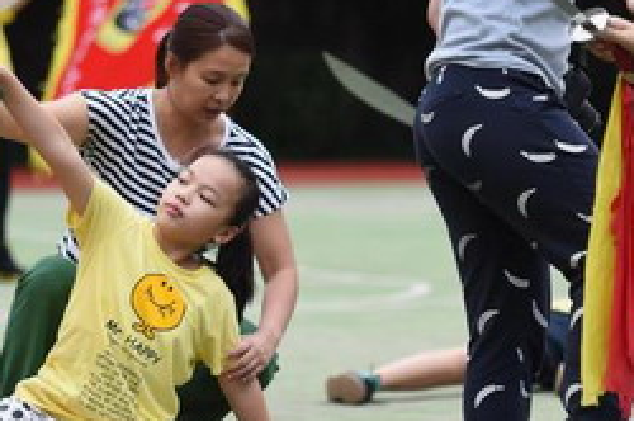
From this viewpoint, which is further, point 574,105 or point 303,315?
point 303,315

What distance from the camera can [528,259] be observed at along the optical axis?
37.9 ft

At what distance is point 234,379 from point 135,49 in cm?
1235

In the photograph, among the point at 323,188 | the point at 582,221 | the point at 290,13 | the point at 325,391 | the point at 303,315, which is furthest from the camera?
the point at 290,13

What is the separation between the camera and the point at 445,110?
11159mm

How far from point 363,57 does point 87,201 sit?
143ft

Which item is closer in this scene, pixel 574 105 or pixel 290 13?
pixel 574 105

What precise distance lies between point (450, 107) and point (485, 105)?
12cm

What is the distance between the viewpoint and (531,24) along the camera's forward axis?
1111 centimetres

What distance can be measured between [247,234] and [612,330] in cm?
290

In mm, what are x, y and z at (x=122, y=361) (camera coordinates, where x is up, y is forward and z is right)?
(-361, 11852, -464)

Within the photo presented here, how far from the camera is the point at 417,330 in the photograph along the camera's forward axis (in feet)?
67.7

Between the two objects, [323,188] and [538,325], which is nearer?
[538,325]

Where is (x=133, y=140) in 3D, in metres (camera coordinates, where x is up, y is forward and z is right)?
(0.18, 12.67, -0.47)

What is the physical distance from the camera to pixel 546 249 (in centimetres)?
1108

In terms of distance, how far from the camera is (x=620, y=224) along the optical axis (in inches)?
390

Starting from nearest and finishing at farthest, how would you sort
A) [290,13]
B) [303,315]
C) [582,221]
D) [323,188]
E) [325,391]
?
[582,221], [325,391], [303,315], [323,188], [290,13]

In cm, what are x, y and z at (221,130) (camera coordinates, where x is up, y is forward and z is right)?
(21, 1280, -25)

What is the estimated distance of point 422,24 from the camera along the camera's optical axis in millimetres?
55397

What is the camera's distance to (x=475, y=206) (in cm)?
1145

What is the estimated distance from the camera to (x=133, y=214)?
12015 millimetres

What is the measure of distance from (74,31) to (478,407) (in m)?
13.6

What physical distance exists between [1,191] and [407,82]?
30760 millimetres
